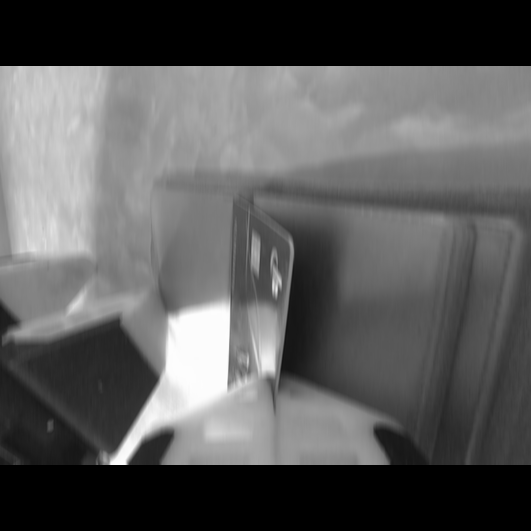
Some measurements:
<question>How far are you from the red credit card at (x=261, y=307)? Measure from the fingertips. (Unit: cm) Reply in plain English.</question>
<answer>Straight-line range from the fingertips to the red credit card at (x=261, y=307): 2.5 centimeters.</answer>
